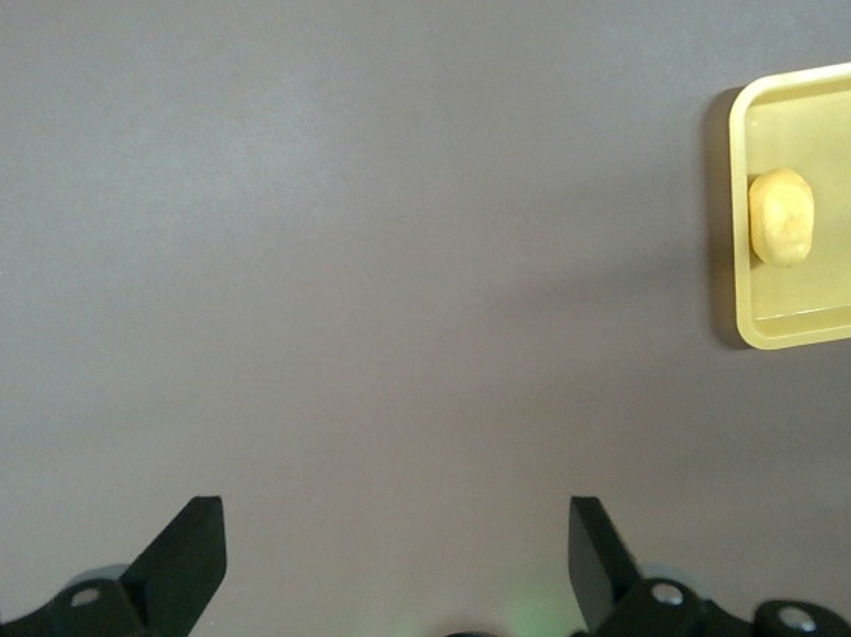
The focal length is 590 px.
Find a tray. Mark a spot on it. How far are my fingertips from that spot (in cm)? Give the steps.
Where the fingertips would meet: at (397, 535), depth ≈ 16.4 cm
Tray: at (835, 124), depth ≈ 55.8 cm
Ahead = object depth − fingertip depth = 55.8 − 16.4 = 39.4 cm
Right of the fingertips ≈ 39.4 cm
Down from the fingertips ≈ -24.3 cm
Straight-line distance = √(ahead² + right² + down²) = √(39.4² + 39.4² + (-24.3)²) = 60.8 cm
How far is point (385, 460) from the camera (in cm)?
62.9
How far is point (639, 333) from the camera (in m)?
0.600
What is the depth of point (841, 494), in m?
0.630
